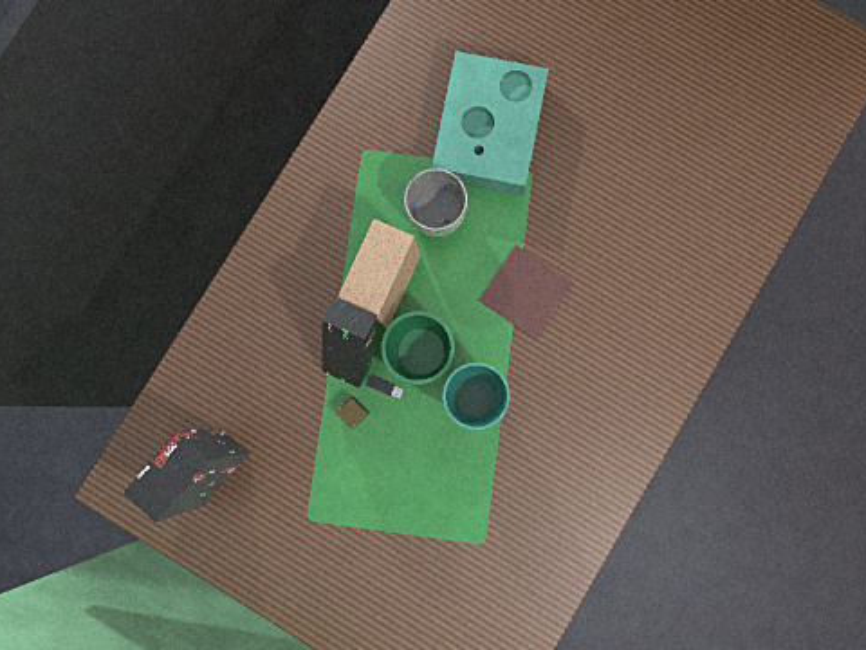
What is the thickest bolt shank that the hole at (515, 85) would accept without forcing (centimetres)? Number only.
4.0
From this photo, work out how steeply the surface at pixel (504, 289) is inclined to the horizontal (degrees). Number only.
0
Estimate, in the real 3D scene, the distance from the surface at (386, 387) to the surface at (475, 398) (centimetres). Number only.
10.9
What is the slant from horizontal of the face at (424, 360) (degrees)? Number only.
1
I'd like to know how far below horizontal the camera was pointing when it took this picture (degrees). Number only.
84
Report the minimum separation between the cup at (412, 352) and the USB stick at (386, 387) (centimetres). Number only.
1.8
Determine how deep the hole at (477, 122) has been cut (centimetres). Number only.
1.7
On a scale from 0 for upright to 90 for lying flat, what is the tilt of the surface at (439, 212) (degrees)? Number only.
90
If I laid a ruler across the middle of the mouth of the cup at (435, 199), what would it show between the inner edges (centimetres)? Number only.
7.0
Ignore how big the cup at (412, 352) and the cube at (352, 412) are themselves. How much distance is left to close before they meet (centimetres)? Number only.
6.0
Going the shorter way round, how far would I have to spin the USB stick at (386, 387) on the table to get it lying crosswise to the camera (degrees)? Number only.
23
